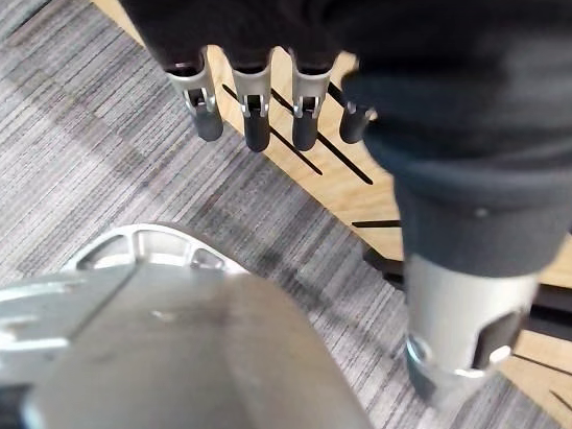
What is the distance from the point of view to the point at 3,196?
0.629 m

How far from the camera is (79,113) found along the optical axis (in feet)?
2.214

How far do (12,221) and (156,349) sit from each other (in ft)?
2.403

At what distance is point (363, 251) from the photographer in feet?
2.481

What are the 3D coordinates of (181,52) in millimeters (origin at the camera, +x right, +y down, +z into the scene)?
(-32, -50, 98)

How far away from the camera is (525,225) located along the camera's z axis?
4.6 cm

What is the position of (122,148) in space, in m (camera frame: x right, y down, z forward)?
(-0.348, -0.141, 0.678)

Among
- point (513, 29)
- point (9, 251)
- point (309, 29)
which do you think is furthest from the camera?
point (9, 251)

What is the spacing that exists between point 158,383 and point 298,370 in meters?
0.057

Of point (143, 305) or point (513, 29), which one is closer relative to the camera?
point (513, 29)

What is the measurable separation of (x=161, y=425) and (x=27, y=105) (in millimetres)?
833

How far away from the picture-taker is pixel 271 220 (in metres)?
0.722

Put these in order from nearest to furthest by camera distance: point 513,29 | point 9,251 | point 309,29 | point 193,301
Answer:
point 513,29, point 309,29, point 193,301, point 9,251

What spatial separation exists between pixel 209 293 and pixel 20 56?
0.843m

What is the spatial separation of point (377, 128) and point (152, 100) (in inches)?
29.34

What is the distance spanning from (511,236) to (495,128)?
0.056ft

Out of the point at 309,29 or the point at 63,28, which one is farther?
the point at 63,28

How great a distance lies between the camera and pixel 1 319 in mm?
123

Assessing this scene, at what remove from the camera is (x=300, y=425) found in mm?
95

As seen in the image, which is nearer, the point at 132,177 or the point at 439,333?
the point at 439,333

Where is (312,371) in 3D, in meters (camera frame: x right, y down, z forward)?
(0.011, 0.062, 0.123)

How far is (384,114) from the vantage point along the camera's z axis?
0.060 m

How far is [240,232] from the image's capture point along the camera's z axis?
702 millimetres
